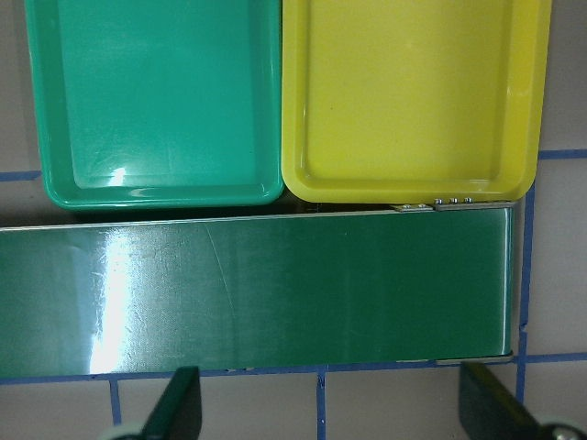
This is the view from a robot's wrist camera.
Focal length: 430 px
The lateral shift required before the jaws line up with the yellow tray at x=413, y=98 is 11 centimetres to the right.
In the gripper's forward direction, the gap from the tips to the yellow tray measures 31 centimetres.
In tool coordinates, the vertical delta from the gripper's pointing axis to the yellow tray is 15 centimetres up.
